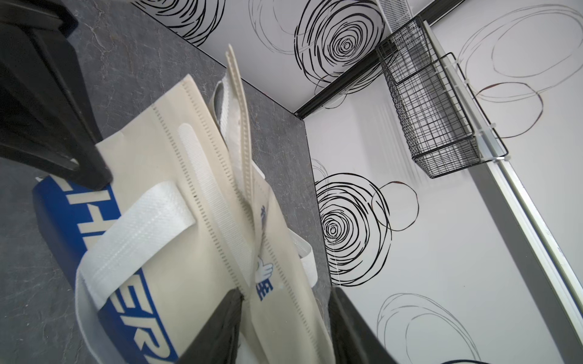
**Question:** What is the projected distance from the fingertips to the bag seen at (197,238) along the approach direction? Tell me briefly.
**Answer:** The bag is 0.024 m ahead.

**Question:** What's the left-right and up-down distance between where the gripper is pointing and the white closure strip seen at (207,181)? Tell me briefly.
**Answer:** Shift 0.043 m to the left and 0.039 m up.

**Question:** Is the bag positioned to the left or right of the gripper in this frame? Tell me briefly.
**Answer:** The bag? left.

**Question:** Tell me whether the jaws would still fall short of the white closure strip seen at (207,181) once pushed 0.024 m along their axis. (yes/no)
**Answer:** Yes

